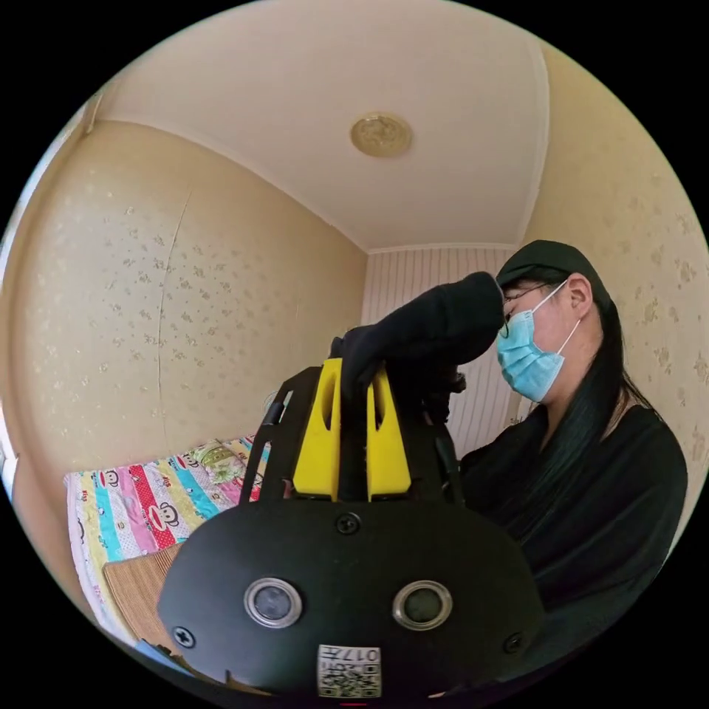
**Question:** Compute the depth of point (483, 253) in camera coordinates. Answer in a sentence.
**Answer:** The camera is 265 centimetres from point (483, 253).

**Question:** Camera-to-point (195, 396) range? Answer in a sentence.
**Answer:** It's roughly 146 centimetres from the lens.

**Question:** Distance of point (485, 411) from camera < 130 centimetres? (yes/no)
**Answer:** No

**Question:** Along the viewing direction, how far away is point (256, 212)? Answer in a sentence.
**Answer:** It's roughly 161 centimetres from the lens.

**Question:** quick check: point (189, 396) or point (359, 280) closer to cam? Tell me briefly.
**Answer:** Looks like point (189, 396).

